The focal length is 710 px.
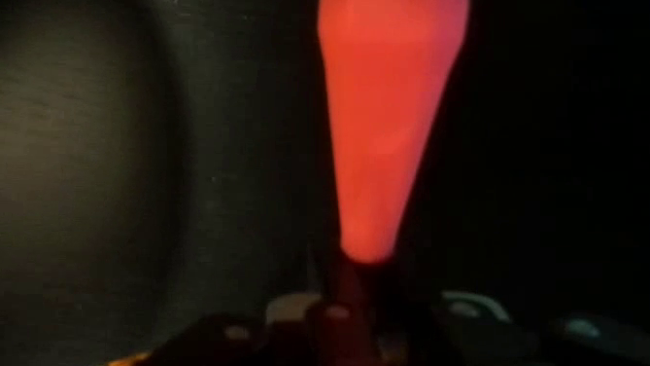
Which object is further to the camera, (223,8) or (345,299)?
(223,8)

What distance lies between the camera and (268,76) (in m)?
0.417

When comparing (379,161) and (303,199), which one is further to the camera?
(303,199)

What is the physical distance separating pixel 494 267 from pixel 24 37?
310 millimetres

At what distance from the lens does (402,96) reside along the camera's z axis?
0.141 m

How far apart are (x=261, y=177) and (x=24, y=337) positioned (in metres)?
0.185

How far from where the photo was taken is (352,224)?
154mm

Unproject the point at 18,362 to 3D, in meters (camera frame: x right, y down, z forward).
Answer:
(-0.197, 0.116, 0.439)

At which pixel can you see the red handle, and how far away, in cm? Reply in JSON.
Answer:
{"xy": [397, 27], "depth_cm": 13.5}

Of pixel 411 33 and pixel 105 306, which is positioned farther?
pixel 105 306

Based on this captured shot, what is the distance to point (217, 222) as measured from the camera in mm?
430

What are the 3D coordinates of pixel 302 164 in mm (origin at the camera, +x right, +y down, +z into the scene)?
(-14, -11, 425)

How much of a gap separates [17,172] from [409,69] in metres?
0.349

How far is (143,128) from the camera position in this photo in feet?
1.376

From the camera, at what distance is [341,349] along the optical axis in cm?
11.6

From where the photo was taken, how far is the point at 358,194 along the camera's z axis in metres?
0.151

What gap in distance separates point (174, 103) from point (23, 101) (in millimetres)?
93

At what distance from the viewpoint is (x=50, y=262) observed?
1.410 ft
